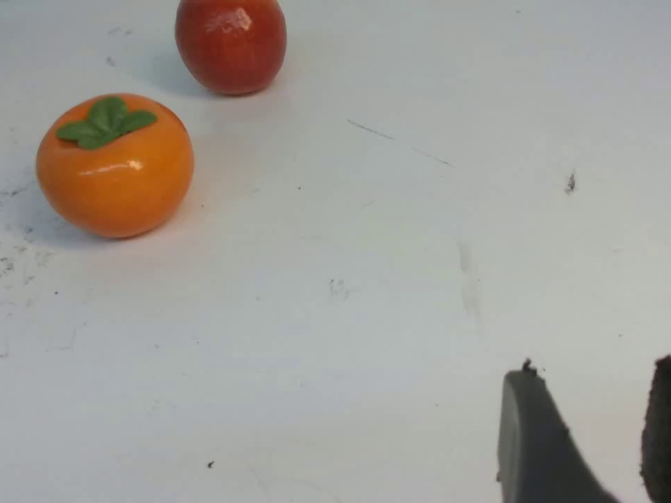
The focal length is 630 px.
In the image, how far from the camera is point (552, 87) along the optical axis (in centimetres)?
42.2

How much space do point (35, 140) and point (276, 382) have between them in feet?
0.915

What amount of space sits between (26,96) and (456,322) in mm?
388

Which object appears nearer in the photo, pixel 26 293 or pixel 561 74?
pixel 26 293

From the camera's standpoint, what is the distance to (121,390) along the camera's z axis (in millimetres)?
278

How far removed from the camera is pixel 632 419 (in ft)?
0.791

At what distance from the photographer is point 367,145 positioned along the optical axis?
397 mm

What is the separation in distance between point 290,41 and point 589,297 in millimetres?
334

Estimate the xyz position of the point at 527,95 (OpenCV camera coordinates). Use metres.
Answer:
(0.127, -0.103, 0.419)

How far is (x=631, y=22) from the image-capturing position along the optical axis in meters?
0.475

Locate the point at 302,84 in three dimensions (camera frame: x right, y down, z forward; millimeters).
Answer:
(-24, -121, 462)

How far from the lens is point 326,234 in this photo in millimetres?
340

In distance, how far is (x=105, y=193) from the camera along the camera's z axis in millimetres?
314

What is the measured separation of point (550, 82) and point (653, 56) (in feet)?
0.257

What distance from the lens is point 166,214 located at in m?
0.342

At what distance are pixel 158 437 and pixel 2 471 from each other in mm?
62

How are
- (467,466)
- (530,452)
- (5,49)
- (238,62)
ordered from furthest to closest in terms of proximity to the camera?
(5,49) > (238,62) > (467,466) > (530,452)

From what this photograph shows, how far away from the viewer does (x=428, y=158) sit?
0.381 metres

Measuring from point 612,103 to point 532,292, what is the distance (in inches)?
6.98

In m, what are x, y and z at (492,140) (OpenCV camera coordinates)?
(0.095, -0.067, 0.386)

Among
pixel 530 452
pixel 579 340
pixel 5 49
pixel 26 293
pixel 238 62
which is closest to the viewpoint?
pixel 530 452

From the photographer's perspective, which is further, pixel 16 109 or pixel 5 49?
pixel 5 49

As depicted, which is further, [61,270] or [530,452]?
[61,270]
